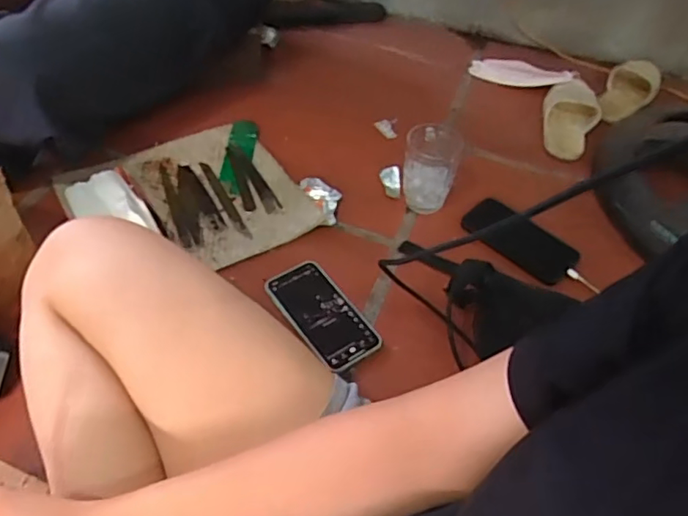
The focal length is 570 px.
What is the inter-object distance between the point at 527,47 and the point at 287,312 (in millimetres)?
881

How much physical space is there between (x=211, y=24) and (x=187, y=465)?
0.714 meters

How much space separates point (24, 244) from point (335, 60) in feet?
2.394

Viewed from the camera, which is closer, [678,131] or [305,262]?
[305,262]

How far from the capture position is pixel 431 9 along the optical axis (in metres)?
1.296

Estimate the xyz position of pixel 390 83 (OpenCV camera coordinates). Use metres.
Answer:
(0.095, -0.361, 1.171)

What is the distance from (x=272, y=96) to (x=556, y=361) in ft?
2.929

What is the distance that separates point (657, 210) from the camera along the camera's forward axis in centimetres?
88.2

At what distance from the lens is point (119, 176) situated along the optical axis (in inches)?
32.15

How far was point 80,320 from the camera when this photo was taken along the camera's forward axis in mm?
474

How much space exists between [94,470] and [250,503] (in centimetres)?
14.9

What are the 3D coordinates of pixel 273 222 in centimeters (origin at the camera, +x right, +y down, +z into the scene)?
(-10.2, -5.1, 81.9)

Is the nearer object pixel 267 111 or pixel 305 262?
pixel 305 262

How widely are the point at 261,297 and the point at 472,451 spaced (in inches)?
18.06

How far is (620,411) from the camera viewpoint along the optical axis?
0.773 feet

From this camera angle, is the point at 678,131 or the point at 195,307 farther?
the point at 678,131

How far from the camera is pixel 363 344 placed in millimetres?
692

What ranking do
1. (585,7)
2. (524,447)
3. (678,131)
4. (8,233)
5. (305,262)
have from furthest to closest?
(585,7)
(678,131)
(305,262)
(8,233)
(524,447)

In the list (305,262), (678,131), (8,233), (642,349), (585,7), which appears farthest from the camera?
(585,7)

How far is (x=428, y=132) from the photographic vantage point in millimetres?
862

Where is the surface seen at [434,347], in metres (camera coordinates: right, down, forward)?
(0.115, 0.114, 0.721)

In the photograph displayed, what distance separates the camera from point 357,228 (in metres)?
0.839

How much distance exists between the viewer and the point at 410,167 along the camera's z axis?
0.827m
